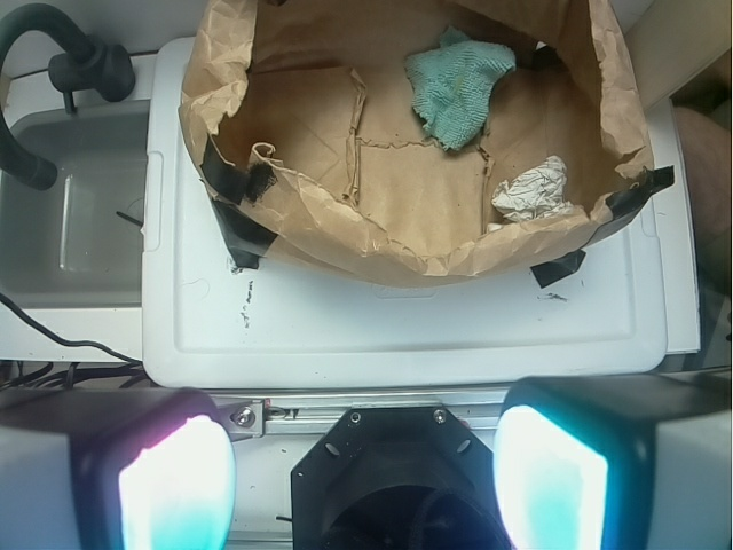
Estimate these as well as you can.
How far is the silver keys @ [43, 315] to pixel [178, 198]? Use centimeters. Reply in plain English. The camera can't see the silver keys from here.
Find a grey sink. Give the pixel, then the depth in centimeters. [69, 205], 37.6 cm
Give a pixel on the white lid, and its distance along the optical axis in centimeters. [402, 332], 28.6 cm
